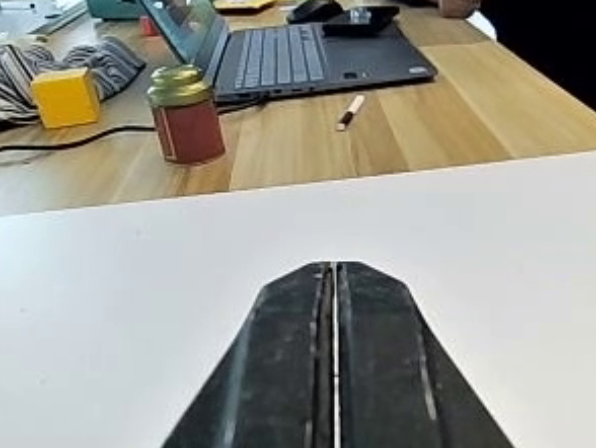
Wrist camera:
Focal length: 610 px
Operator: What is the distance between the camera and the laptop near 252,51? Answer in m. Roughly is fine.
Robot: Around 0.85 m.
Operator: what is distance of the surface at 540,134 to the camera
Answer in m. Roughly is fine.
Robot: Looks like 0.52 m.
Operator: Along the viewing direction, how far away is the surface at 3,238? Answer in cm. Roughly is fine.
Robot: Roughly 41 cm from the viewpoint.
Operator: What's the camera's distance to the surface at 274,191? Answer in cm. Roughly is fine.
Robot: The surface at 274,191 sits about 43 cm away.
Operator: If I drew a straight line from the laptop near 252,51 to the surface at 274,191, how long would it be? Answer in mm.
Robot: 468 mm
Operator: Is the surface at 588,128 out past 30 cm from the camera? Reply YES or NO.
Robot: YES
